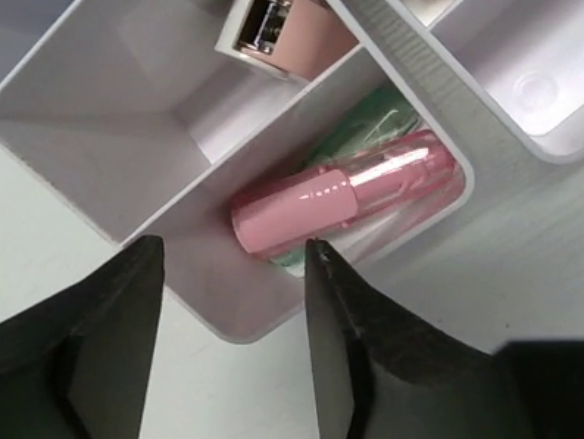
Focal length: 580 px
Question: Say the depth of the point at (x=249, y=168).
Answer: 19.0 cm

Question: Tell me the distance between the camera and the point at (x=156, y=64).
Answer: 19.7 cm

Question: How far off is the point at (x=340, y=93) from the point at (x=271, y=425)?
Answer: 16.6 cm

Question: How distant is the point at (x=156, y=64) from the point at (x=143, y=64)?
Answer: 0.8 cm

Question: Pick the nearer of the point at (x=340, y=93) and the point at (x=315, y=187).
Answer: the point at (x=340, y=93)

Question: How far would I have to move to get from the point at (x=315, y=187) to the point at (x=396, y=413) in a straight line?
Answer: 16.5 cm

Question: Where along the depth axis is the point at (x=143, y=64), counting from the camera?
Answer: 19.0 cm

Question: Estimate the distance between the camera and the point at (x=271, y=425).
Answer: 27.3 cm

